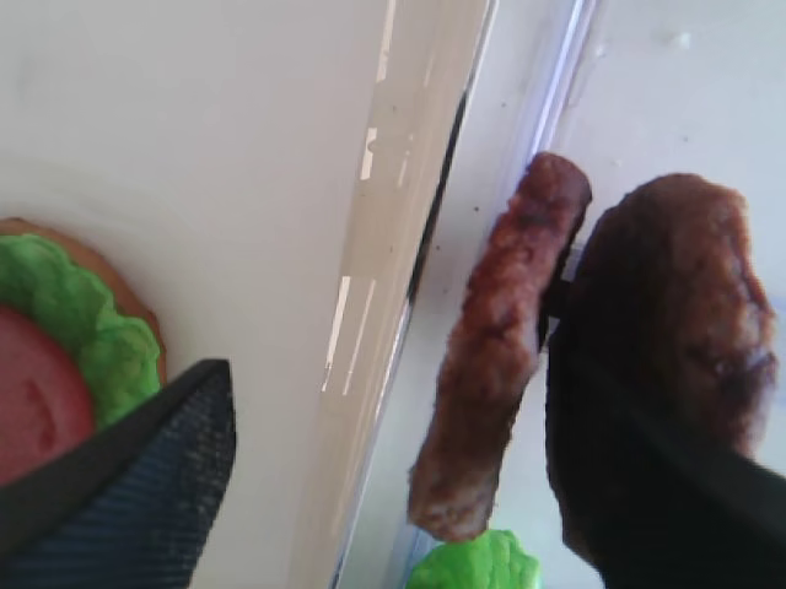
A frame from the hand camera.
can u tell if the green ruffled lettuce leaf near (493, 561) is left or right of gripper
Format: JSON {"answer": "right"}
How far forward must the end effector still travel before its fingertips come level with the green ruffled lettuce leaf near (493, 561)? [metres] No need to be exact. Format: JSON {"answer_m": 0.04}
